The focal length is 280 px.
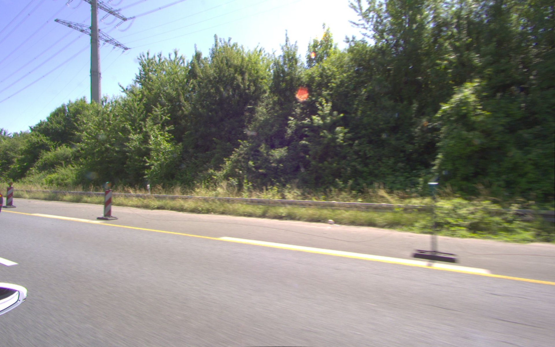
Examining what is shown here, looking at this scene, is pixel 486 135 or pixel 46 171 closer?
pixel 486 135

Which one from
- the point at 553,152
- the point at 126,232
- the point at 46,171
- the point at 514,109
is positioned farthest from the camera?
the point at 46,171

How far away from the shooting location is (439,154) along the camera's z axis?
13.4 meters

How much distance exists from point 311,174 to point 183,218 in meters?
7.52

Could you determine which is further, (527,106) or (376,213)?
(527,106)

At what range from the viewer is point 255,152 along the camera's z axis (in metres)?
18.5

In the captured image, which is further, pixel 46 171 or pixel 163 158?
pixel 46 171

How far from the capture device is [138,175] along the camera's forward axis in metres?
25.3

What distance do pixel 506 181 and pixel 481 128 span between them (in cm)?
221

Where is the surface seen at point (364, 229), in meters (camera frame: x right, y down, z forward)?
(2.90, 1.63, 9.45)

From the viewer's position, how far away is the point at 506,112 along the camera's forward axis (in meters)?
11.2

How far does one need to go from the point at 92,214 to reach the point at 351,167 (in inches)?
492

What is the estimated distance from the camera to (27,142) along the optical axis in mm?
42307

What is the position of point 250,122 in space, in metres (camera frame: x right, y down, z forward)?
(-2.09, -4.14, 21.80)

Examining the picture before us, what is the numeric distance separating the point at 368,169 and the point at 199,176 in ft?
35.2

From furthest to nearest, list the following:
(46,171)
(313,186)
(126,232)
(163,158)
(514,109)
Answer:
1. (46,171)
2. (163,158)
3. (313,186)
4. (514,109)
5. (126,232)

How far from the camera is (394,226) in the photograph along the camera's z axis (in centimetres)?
955

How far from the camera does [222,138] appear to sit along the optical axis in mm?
21479

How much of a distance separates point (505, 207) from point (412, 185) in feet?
14.1

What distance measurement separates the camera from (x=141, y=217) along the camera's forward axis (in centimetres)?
1229

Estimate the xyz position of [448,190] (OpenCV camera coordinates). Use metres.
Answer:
(6.67, 0.44, 11.09)

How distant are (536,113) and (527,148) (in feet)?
7.34

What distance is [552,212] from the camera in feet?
26.0
